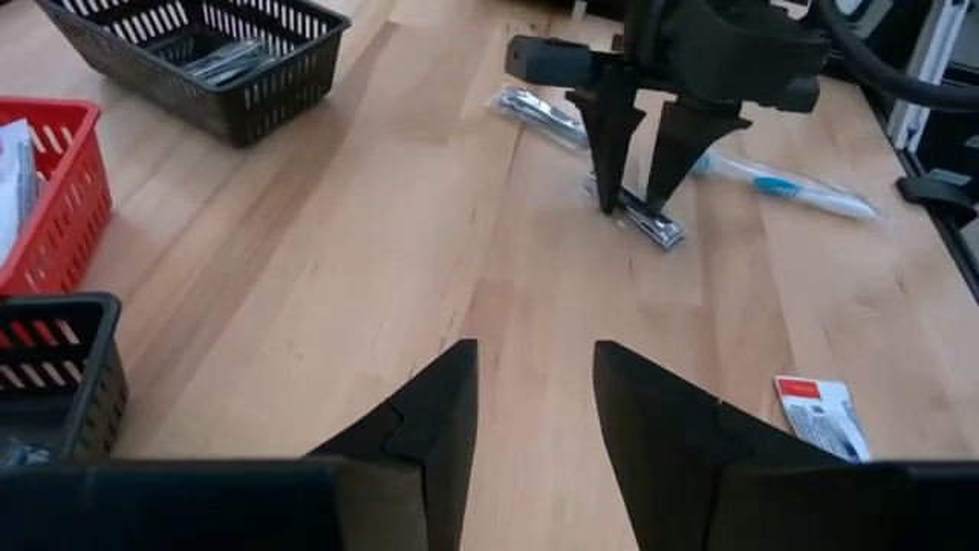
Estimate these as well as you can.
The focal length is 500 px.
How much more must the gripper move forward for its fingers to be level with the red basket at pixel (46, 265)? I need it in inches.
3.6in.
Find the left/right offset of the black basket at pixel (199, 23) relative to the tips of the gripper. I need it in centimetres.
Left 23.2cm.
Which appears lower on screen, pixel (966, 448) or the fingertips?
Pixel (966, 448).
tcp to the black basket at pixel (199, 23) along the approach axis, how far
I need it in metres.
0.315m.
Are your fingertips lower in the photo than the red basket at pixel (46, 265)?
Yes.
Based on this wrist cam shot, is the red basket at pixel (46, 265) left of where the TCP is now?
Yes.
